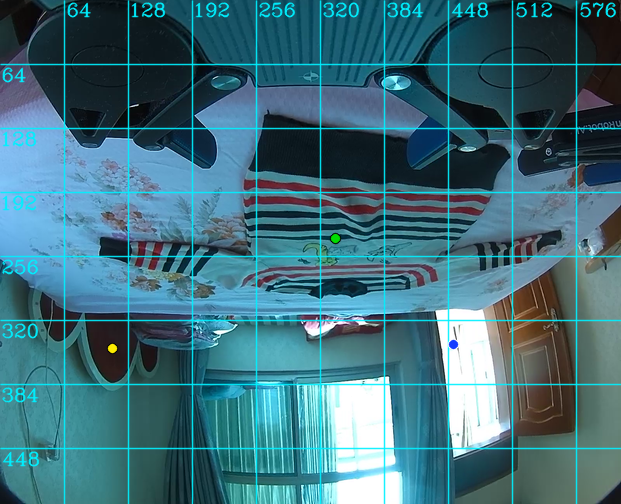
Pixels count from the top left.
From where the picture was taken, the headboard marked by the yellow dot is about 52.9 inches away.
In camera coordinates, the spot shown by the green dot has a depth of 21.5 inches.
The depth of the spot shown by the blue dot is 139.3 inches.
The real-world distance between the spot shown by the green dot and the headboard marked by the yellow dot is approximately 63.8 inches.
